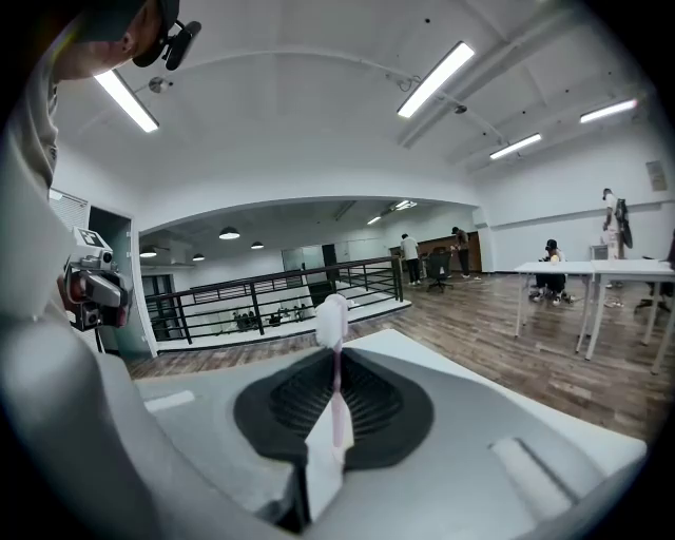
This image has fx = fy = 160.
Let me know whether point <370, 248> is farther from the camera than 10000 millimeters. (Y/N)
N
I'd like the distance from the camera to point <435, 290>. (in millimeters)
3551 millimeters
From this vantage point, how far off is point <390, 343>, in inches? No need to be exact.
20 inches
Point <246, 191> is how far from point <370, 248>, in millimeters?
4530 millimeters
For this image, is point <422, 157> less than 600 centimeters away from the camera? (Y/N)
Y
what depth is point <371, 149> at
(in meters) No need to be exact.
2.61 meters
